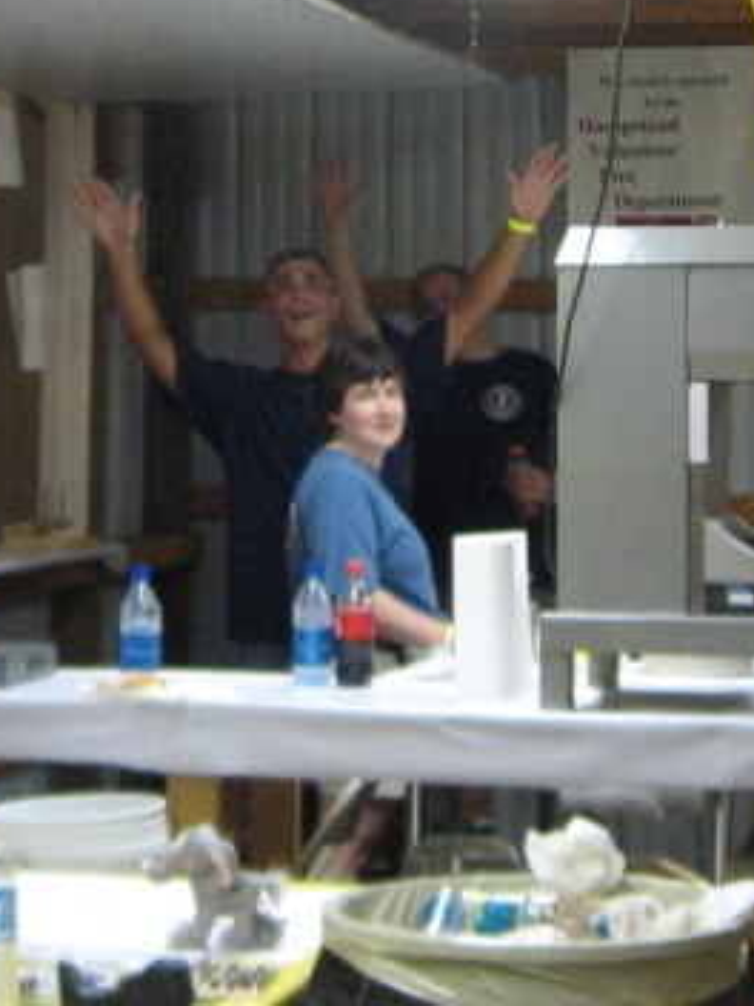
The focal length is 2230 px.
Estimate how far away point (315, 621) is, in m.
4.64
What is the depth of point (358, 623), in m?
4.60
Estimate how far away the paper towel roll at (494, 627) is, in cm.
434.8
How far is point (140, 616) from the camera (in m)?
4.84
